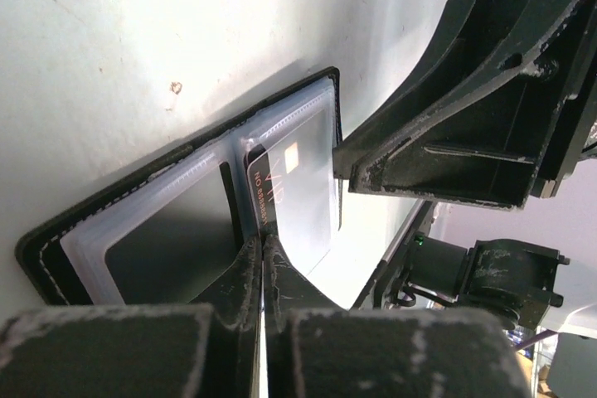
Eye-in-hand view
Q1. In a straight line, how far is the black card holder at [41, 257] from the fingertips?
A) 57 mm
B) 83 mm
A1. B)

